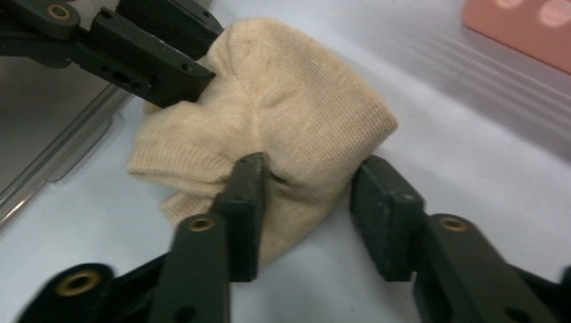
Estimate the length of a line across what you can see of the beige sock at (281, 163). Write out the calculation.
Actual size ≈ 5.6 cm
Edges: (203, 93), (332, 208)
Size in the image = √((332 − 203)² + (208 − 93)²) = 173 px
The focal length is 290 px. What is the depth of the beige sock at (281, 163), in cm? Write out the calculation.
Depth = focal length × actual size / size in the image = 290 × 5.6 / 173 = 9.4 cm
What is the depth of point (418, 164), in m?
0.110
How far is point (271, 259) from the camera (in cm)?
10.4
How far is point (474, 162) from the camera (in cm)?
10.6
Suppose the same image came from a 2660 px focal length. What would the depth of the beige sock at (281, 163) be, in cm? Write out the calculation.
Depth = focal length × actual size / size in the image = 2660 × 5.6 / 173 = 86.1 cm
